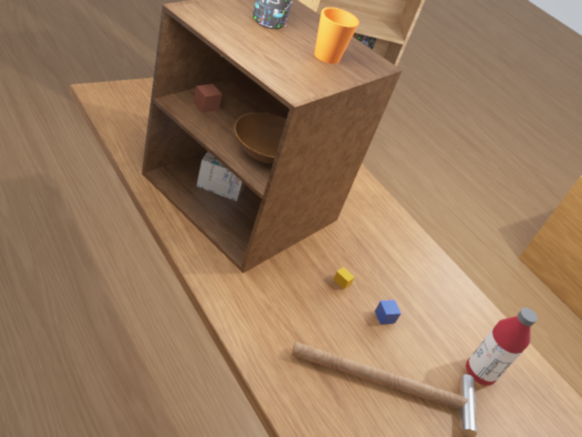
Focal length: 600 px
Question: Checking: how far is the bottle at <501, 347> from my camera right now? Answer in centimeters.
Answer: 104.4cm

Question: is the cup at <334, 34> further away than 190cm from cam
Answer yes or no.
Answer: no

Question: Please identify which of the spot at <211, 169> and the spot at <402, 395> is nearest the camera.
Answer: the spot at <402, 395>

Question: Let me know the depth of the cube at <207, 97>. Answer in centimeters.
Answer: 114.2cm

Question: How far off is the spot at <294, 155> from whoever took this picture? Answer in centimeters.
Answer: 99.7cm

Question: Work out how far the bowl at <260, 135> is from the camera's viewpoint. Answer in centimeters.
Answer: 114.5cm

